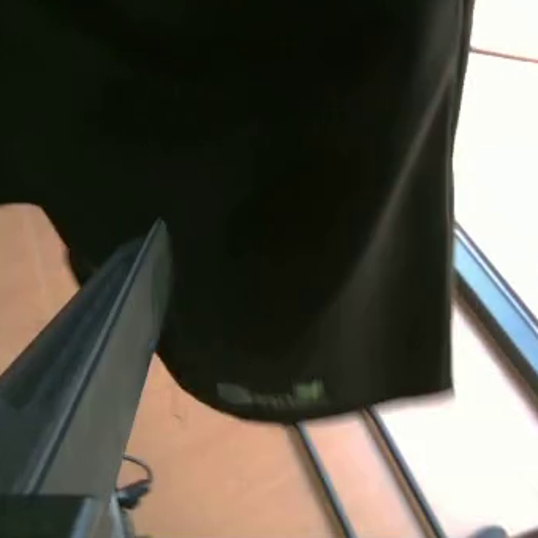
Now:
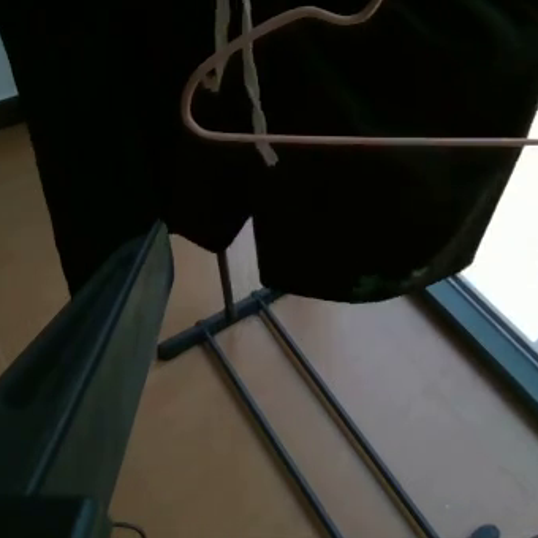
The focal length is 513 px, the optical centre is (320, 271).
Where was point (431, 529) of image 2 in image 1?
[439, 527]
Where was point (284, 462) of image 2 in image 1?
[300, 431]
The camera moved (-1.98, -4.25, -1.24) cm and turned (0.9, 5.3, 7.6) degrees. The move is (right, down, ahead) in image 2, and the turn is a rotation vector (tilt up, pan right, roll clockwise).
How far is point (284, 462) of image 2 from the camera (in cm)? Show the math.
Match in image 1: (300, 431)
Lens distortion: small
With the camera's turn undone = (300, 431) rotated by (-0.9, -5.3, -7.6) degrees = (274, 445)
Parallax in y = 445 − 462 = -17 px
Pixels from centre = 445 − 271 = 174 px
Depth = (focal length × move down − pixels from centre × move ahead) ÷ parallax = (513 × (-4.25) − 174 × (-1.24)) ÷ (-17) = (-2180.25 − (-215.76)) ÷ (-17) = -1964.49 ÷ (-17) = 115.6 cm
